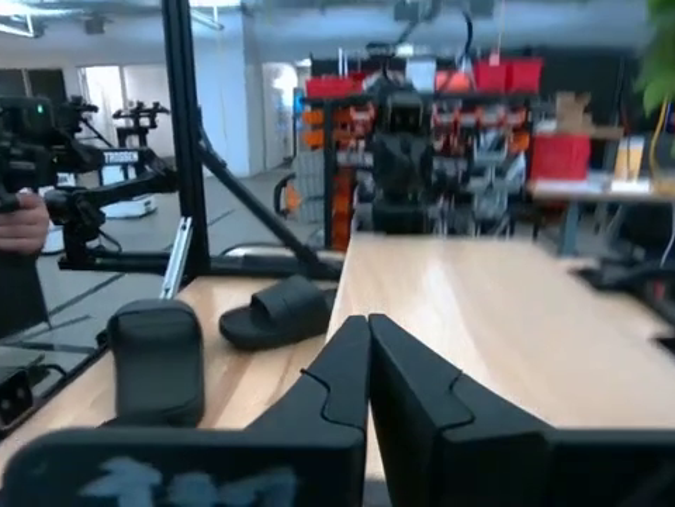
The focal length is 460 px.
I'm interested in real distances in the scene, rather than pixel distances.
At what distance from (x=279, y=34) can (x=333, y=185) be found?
2678 mm

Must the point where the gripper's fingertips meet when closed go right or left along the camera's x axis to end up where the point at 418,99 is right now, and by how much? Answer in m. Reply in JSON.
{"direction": "right", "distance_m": 0.101}

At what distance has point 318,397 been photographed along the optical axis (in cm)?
6.5

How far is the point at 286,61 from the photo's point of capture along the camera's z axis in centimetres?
452.4

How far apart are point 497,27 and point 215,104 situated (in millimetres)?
2745

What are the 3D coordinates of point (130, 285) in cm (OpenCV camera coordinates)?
(-128.3, 19.6, 274.9)

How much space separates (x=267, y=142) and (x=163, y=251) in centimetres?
412.1

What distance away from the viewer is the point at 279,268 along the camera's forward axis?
0.775 m

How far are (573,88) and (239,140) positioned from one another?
3.058 meters

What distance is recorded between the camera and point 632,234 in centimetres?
251.6

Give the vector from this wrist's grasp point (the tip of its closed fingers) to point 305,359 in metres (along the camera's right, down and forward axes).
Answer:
(-0.045, 0.107, 0.426)

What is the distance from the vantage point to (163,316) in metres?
0.533

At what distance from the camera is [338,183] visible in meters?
2.521

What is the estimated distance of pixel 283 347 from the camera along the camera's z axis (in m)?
0.560

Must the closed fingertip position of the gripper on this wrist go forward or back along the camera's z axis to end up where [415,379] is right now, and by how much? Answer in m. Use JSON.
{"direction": "back", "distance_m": 0.038}

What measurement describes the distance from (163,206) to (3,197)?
11.473 ft

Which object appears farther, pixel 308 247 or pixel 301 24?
pixel 301 24

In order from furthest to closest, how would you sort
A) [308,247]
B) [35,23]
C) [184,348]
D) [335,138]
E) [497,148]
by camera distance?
[35,23], [335,138], [497,148], [308,247], [184,348]

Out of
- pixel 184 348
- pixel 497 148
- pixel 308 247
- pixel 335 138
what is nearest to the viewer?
pixel 184 348

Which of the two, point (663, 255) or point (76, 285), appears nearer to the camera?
point (663, 255)

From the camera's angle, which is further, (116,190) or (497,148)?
(497,148)

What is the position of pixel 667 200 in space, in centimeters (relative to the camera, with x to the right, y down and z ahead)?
(142.2, -22.7, 199.5)

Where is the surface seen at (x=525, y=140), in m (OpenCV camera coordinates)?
(0.857, -0.518, 2.104)

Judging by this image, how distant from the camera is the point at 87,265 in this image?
2.689ft

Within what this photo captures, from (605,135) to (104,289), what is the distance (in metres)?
2.876

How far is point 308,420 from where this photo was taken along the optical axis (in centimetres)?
5.9

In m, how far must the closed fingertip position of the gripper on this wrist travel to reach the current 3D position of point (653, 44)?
0.335
